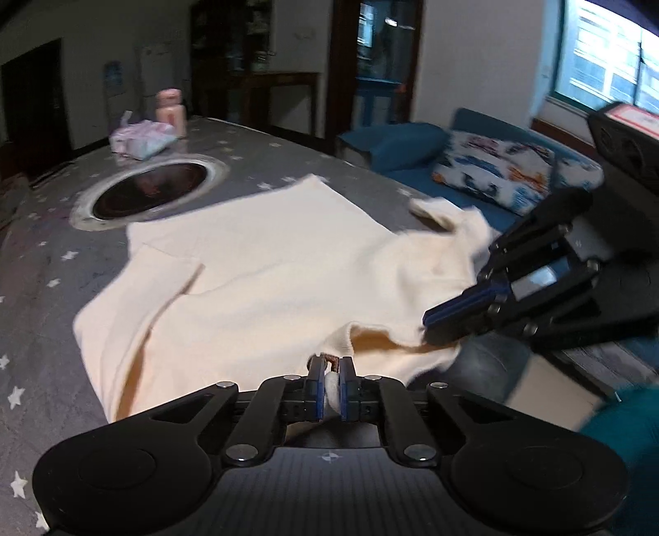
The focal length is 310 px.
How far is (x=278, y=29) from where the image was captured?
211.8cm

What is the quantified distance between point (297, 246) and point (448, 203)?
0.24m

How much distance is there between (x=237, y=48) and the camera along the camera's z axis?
9.748 feet

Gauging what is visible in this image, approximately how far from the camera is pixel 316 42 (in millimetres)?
1965

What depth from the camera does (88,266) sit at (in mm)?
287

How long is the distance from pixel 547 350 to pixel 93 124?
16.328 ft

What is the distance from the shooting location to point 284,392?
0.10 m

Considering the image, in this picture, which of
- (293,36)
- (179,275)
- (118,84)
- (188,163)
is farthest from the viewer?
(118,84)

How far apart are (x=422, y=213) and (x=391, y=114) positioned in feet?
11.10

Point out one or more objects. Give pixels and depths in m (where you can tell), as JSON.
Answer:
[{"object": "grey star-patterned table", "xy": [50, 255]}, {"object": "cream T-shirt", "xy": [280, 280], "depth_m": 0.275}, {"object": "pink bottle", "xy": [171, 106], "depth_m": 0.630}, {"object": "patterned cushion", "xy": [495, 173], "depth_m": 1.235}, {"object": "round black hob", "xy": [151, 190], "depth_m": 0.455}, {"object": "tissue pack", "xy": [142, 137], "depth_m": 0.549}]

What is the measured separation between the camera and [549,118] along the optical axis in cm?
139.3

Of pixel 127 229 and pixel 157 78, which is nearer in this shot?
pixel 127 229

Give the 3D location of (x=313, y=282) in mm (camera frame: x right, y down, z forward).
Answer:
(-16, -7, 275)

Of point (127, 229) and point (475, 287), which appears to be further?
point (127, 229)

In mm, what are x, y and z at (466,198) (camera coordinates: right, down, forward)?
(596, -402, 1218)

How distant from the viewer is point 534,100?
122.8 centimetres

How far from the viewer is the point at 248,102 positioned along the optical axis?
1.94m

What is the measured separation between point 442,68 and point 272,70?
158.3cm
